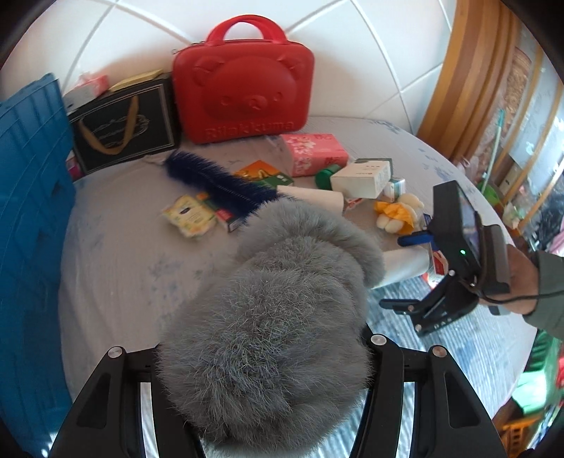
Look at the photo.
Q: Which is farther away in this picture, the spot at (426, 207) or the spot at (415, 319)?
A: the spot at (426, 207)
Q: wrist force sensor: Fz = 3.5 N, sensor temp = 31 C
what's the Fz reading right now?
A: 3.5 N
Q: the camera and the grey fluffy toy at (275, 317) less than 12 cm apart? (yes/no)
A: yes
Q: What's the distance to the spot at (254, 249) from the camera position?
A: approximately 9.0 cm
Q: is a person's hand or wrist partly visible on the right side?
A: Yes, at the right edge.
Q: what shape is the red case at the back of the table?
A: It's roughly a rectangle with rounded corners and an arched handle on top.
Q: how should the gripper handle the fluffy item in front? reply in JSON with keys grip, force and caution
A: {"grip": "wide grasp around the body", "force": "gentle", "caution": "keep the long fur out of the finger joints"}
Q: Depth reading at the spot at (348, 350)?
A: approximately 6.0 cm
